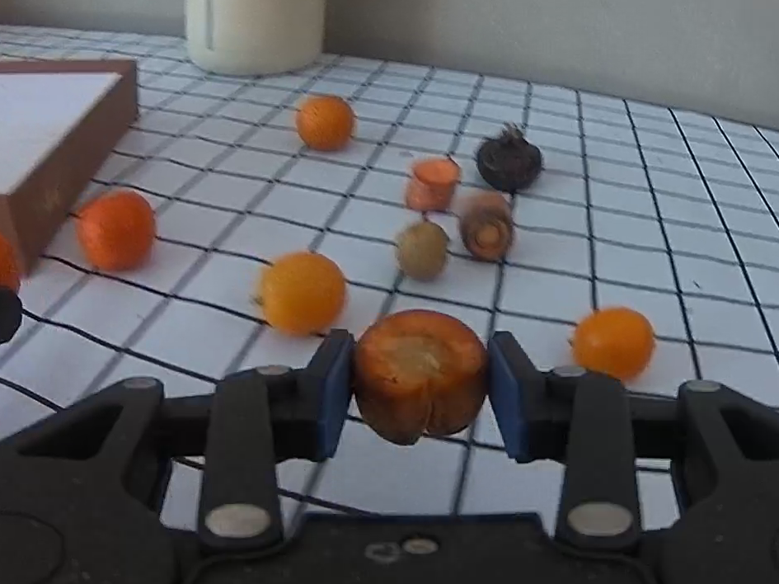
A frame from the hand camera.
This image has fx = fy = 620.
If the box @ (56, 176) is the reference, is the stubby carrot chunk farther from the camera or closer?
Closer.

Moving the kiwi toward the dark round root: up or down, as seen in the picture?
Up.

which direction in depth does the dark round root travel to get to the stubby carrot chunk: farther from the camera or closer to it?
Closer.

Which is true of the stubby carrot chunk compared with the kiwi: it is farther from the camera, or it is closer to the camera?
Closer.

Going by the photo, to move the stubby carrot chunk to where the box @ (56, 176) is, would you go right or left?
Left.

Looking from the box @ (56, 176) in the image, is the stubby carrot chunk up or down?
Down.

